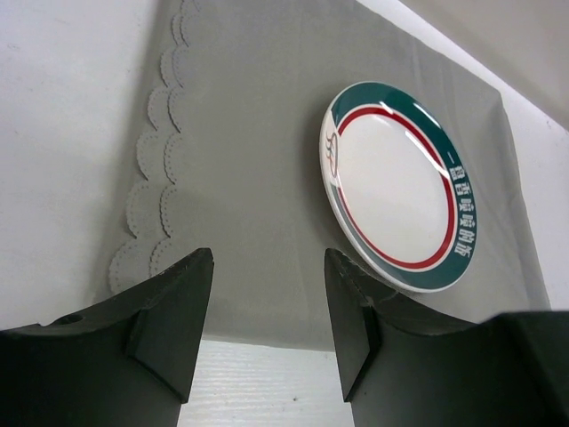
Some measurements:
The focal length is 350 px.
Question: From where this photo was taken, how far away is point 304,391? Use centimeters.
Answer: Roughly 23.6 centimeters

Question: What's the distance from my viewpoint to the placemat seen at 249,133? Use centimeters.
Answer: Roughly 25.8 centimeters

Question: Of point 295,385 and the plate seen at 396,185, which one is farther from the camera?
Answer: The plate seen at 396,185

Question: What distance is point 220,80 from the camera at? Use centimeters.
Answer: Roughly 25.7 centimeters

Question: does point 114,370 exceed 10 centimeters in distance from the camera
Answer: No

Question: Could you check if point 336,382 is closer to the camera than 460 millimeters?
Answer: Yes

